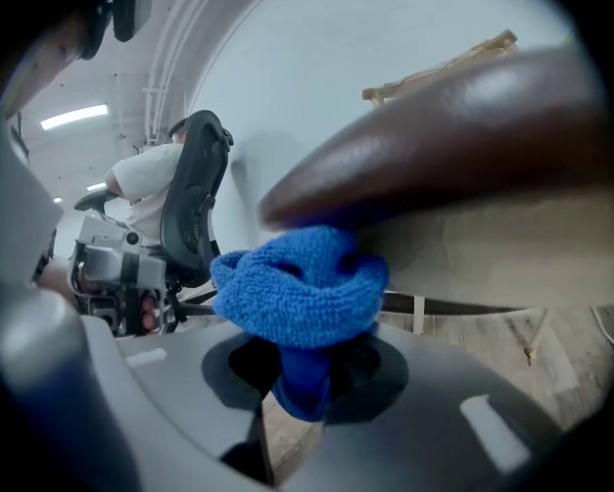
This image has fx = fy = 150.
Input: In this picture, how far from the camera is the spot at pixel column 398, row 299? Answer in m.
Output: approximately 0.448 m
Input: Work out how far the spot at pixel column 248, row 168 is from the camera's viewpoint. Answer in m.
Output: approximately 0.738 m
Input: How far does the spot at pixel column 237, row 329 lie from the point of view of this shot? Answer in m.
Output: approximately 0.070 m
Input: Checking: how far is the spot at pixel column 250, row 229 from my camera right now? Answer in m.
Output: approximately 0.888 m
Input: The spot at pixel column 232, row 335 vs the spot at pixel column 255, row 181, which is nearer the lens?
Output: the spot at pixel column 232, row 335
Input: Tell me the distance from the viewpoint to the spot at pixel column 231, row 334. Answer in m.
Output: approximately 0.066 m
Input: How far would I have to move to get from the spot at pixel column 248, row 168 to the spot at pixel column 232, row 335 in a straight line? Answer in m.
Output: approximately 0.877 m
